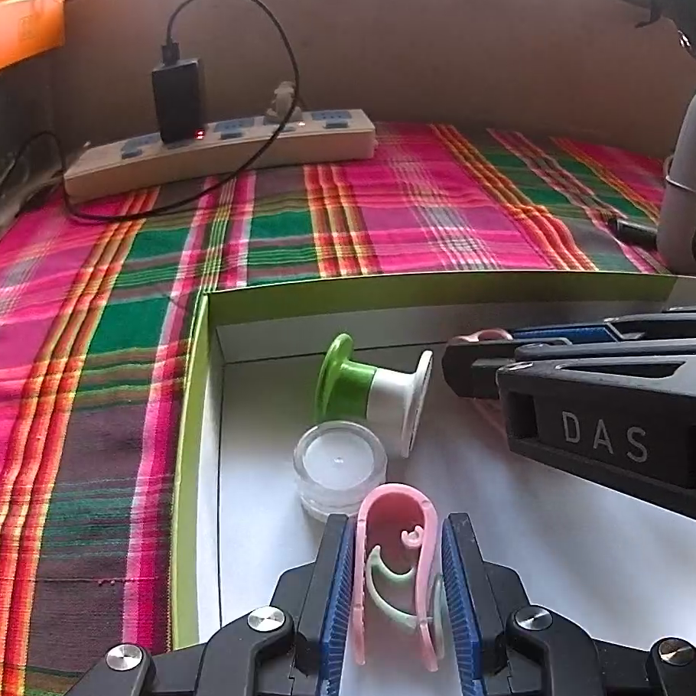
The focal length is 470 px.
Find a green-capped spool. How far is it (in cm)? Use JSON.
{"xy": [343, 383], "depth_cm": 14.2}
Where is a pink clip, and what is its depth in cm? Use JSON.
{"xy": [398, 522], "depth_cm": 12.3}
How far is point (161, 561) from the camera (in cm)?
12.7
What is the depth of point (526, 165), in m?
0.363
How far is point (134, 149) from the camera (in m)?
0.291
